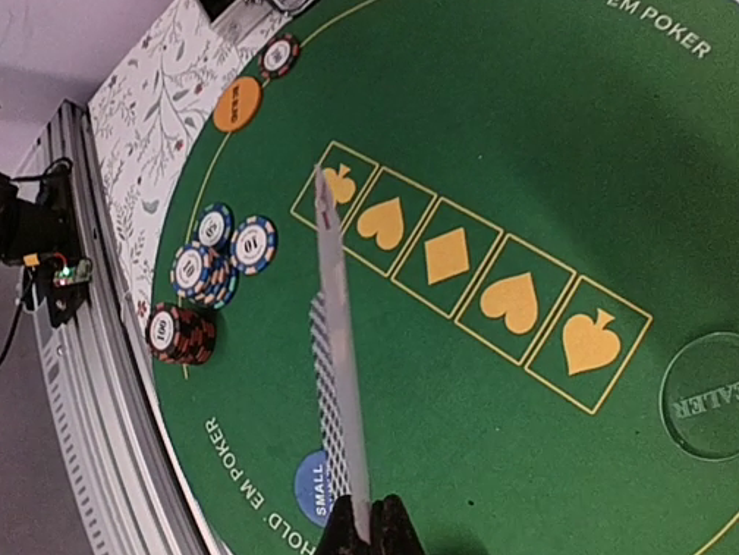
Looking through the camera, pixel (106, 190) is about 17.9 inches away.
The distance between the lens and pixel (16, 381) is 19.1 inches.
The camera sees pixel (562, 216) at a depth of 9.7 inches.
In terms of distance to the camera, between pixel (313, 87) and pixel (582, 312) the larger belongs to pixel (313, 87).
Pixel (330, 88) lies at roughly 13.2 inches from the camera.
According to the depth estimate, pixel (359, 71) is 12.8 inches from the camera.
